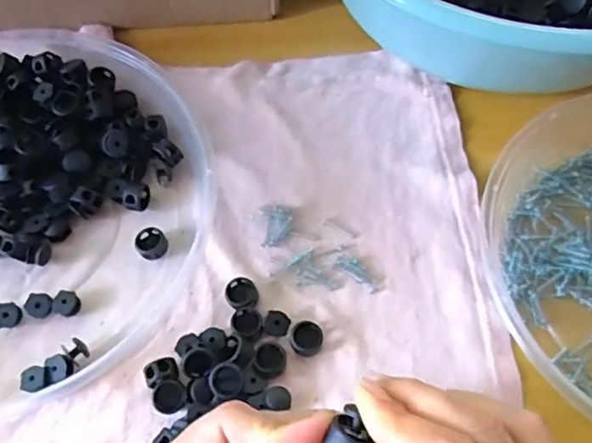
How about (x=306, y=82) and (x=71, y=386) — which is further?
(x=306, y=82)

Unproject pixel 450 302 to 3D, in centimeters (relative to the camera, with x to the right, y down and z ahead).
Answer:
(8.5, 4.4, 32.6)

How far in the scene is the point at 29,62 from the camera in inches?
14.48

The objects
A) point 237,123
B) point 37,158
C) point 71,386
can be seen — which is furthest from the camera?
point 237,123

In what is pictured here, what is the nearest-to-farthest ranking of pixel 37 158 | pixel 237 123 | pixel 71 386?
pixel 71 386
pixel 37 158
pixel 237 123

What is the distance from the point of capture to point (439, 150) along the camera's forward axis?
368 mm

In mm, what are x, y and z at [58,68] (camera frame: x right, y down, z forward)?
(-150, -96, 368)

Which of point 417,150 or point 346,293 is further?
point 417,150

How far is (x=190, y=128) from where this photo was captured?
348mm

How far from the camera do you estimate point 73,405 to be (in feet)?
0.990

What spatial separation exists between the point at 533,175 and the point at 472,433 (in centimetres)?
20.8

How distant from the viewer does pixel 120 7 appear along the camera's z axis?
399mm

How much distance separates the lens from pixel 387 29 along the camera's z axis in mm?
392

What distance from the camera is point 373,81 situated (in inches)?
15.48

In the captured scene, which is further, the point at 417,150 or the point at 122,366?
the point at 417,150

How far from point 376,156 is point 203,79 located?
12.7 cm

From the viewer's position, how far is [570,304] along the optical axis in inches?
12.83

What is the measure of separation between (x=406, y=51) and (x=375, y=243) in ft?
0.456

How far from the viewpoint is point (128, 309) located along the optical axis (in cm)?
32.6

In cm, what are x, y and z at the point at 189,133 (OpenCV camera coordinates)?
(-6.3, -5.3, 35.0)

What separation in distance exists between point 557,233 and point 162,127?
0.788 feet

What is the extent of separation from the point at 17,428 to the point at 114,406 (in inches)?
1.93

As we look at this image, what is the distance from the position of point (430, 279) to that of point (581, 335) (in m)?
0.082
